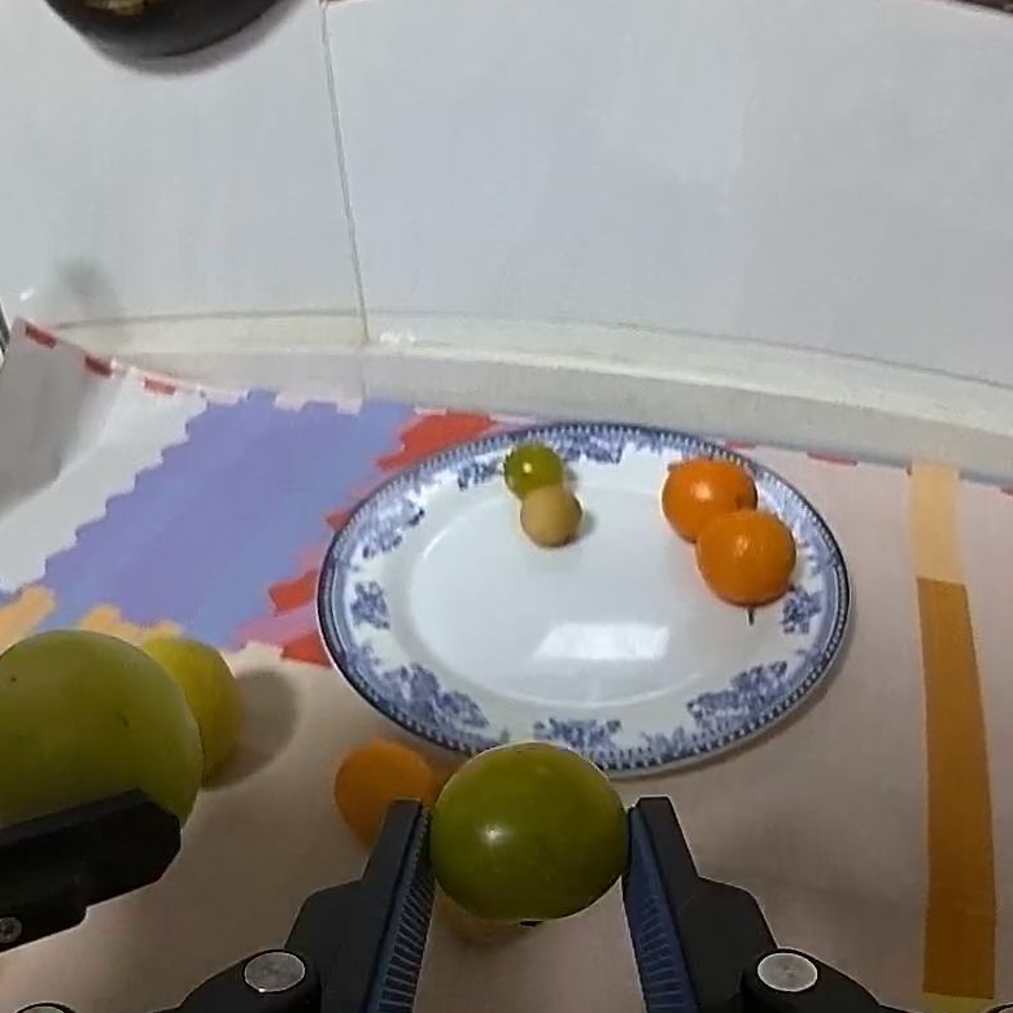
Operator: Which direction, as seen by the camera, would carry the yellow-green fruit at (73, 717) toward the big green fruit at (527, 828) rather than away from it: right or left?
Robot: right
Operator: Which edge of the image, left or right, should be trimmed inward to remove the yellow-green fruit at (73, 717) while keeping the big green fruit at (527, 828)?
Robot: left
